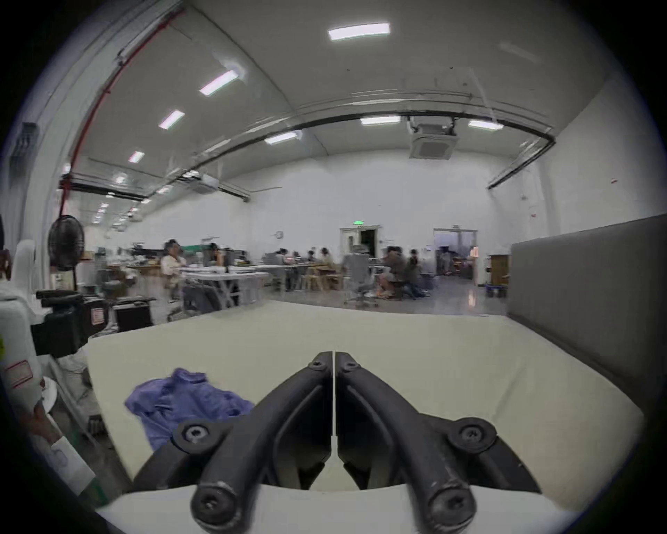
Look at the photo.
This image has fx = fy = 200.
nearer the camera? point (x=297, y=145) or point (x=202, y=407)
(A) point (x=202, y=407) (B) point (x=297, y=145)
A

For my depth test, please say which of point (x=206, y=331) and point (x=500, y=301) is the farther object.
(A) point (x=500, y=301) (B) point (x=206, y=331)
A

From where the camera is, is point (x=361, y=175) the more distant one compared to point (x=436, y=148)?
(A) No (B) Yes
B

For this image, determine the depth of point (x=444, y=326).
(A) 1.40 meters (B) 0.98 meters (C) 2.00 meters
B

need distance point (x=297, y=145) to point (x=444, y=326)
(A) 3.93 meters (B) 7.80 meters
B

I'd like to know the distance between point (x=500, y=301) and point (x=436, y=148).
(A) 3.82 meters (B) 1.78 meters
A

Please give distance of point (x=206, y=331) from point (x=361, y=175).
(A) 14.28 meters (B) 51.47 meters (C) 27.11 meters (D) 7.52 meters
D

